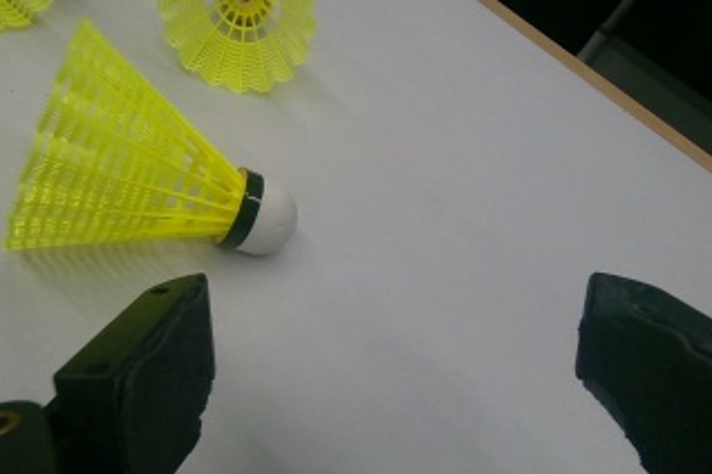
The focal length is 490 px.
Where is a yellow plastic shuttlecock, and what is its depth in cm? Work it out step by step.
Location: (128, 179)
Endpoints: (39, 132), (295, 221)
Size in pixels = sqrt((295 - 39)^2 + (221 - 132)^2) = 271 px
Actual size ≈ 7.5 cm
Depth = focal length * actual size / size in pixels = 490 * 7.5 / 271 = 13.6 cm
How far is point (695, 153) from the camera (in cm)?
43.1
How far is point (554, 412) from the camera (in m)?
0.181
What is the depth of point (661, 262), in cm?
26.8
